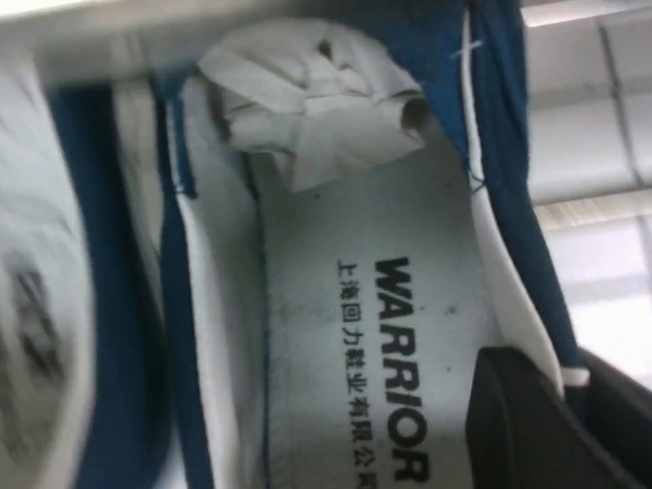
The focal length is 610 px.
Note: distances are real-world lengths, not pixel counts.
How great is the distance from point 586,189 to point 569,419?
0.171m

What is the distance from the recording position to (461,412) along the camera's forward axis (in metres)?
0.124

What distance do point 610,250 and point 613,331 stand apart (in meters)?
0.030

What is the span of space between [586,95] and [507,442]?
19.6 cm

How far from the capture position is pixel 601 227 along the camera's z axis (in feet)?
0.784

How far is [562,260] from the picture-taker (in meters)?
0.238

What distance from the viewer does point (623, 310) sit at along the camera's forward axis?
0.234 metres

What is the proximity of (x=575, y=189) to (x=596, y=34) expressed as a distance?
0.212ft

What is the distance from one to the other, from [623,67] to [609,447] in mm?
198

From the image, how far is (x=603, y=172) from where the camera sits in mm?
243

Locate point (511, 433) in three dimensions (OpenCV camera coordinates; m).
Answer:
(0.026, 0.027, 0.089)

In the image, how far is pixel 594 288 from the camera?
9.27 inches

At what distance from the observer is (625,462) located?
91 millimetres

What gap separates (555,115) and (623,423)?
0.587 ft

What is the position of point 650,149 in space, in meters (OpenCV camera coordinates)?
(0.123, -0.036, 0.244)

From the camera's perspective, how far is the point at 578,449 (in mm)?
82

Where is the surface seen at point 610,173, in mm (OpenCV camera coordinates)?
(108, -27, 243)

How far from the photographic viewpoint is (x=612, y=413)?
96 millimetres
